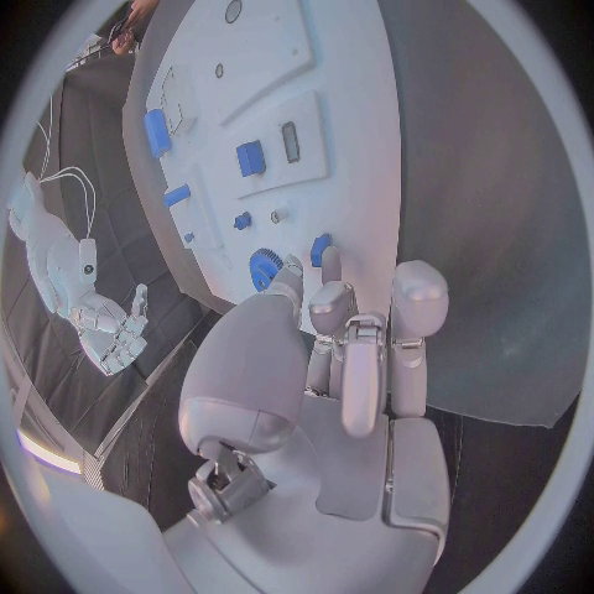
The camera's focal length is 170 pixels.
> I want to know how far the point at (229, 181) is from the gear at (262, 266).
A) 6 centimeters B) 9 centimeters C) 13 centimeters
B) 9 centimeters
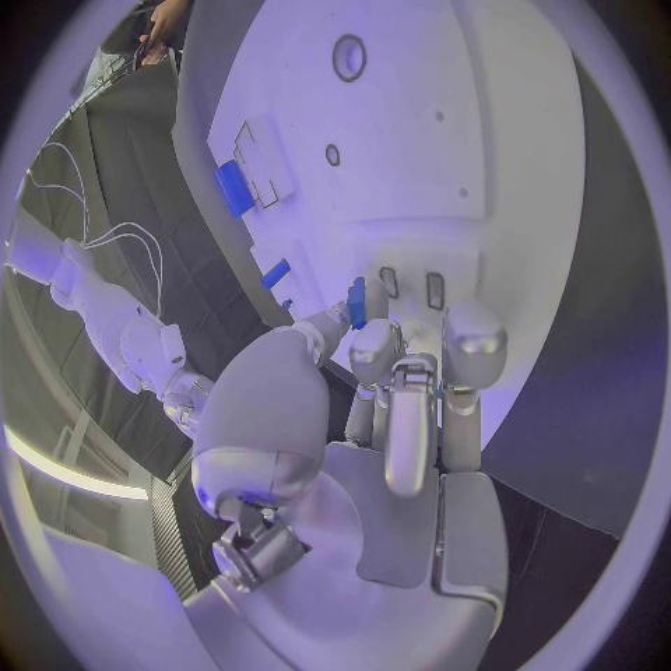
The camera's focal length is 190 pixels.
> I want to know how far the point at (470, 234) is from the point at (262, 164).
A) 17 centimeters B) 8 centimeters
A) 17 centimeters
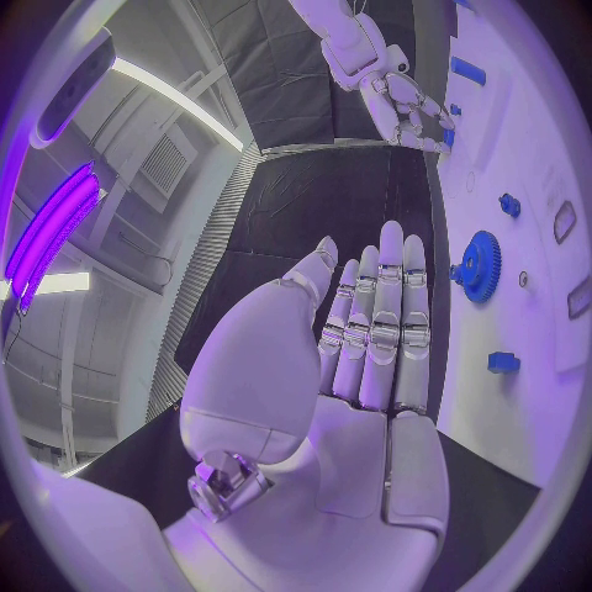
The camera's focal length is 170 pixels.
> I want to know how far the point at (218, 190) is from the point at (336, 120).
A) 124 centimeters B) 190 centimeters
A) 124 centimeters
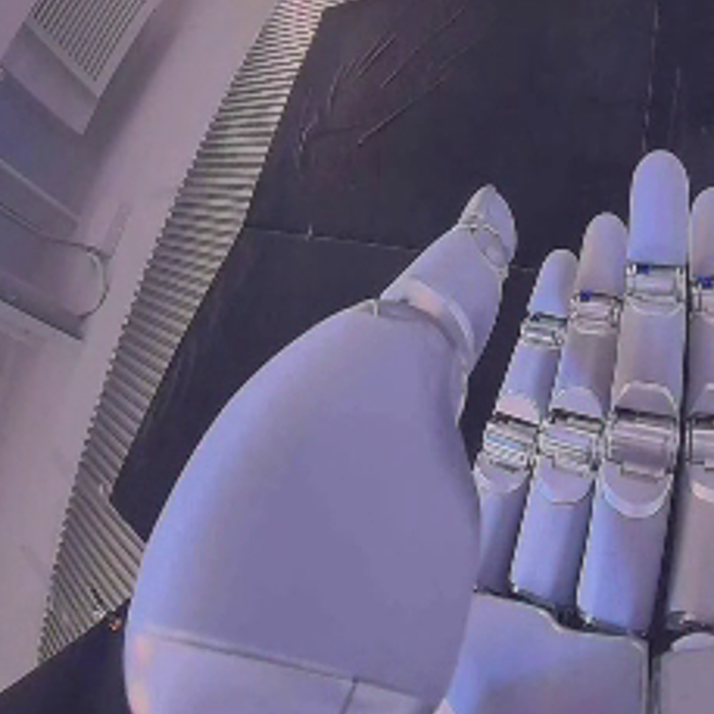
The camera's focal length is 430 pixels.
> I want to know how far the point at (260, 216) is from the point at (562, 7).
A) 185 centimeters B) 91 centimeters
B) 91 centimeters
